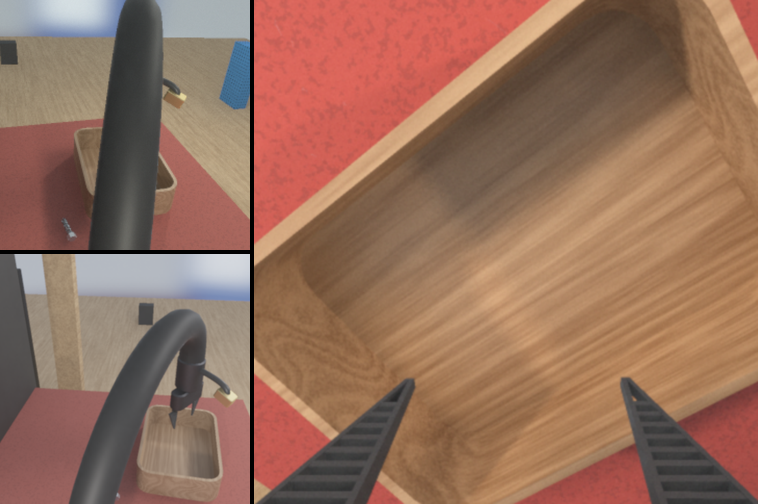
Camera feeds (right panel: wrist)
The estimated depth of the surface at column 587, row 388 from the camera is 27.1 centimetres.
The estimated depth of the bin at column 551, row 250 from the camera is 25.3 centimetres.
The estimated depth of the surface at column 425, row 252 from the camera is 26.0 centimetres.
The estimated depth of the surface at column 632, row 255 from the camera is 25.0 centimetres.
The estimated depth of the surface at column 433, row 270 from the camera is 26.4 centimetres.
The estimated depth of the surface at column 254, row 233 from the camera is 26.8 centimetres.
